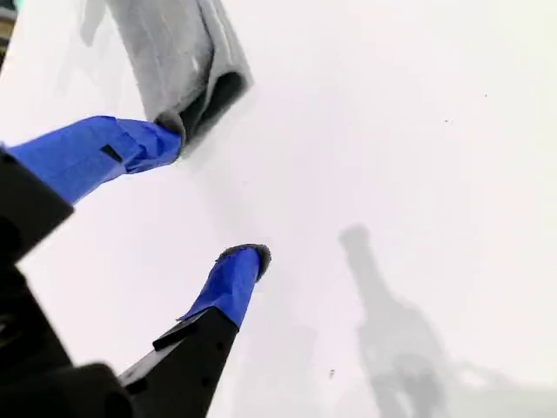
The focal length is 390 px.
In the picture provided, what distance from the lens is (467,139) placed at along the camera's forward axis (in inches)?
7.45

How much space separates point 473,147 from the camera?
188mm

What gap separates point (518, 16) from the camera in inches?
6.86

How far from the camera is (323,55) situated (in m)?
0.24

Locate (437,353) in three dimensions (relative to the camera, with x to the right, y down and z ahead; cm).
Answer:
(7.5, 7.0, 19.1)

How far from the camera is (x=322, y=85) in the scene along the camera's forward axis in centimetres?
24.0

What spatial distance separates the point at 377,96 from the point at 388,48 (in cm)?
2.6

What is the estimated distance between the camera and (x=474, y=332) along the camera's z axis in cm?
18.2

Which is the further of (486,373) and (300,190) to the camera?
(300,190)

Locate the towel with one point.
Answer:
(188, 61)

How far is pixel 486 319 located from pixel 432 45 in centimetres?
13.5

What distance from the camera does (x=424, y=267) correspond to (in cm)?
20.0

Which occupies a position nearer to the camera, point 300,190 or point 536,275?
point 536,275

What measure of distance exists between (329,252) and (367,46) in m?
0.12

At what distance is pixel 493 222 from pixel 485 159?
0.096 ft

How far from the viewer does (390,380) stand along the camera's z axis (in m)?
0.20

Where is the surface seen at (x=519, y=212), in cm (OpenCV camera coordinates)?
(10.4, 0.2, 17.3)
